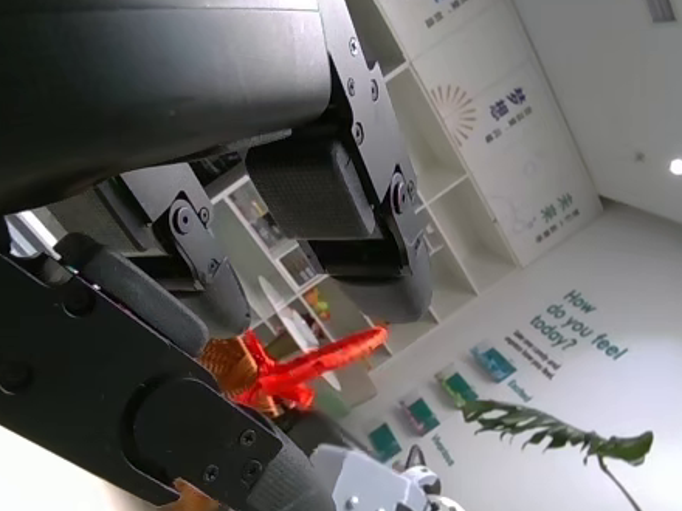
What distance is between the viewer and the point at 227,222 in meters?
3.83

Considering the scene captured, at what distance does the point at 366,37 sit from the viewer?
12.510 feet

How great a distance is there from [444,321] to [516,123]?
137.9cm

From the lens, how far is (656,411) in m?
2.81

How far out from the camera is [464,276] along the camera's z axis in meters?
4.22

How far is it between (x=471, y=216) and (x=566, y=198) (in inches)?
24.46

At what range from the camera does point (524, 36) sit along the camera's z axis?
3.70 meters

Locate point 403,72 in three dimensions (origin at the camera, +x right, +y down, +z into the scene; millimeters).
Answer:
(371, -1089, 3694)

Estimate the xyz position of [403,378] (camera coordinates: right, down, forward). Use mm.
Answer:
(408, 807, 4002)

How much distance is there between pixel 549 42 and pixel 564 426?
95.30 inches

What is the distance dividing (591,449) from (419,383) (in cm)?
197.6

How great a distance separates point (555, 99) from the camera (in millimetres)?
3876

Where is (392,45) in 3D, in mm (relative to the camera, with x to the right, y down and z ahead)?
(300, -1219, 3618)

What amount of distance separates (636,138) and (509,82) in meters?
0.81

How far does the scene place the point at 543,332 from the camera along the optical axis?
3.60 metres

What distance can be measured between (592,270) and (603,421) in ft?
3.71

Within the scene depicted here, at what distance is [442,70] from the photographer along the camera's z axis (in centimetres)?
365.8

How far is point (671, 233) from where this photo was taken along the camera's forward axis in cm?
360.5
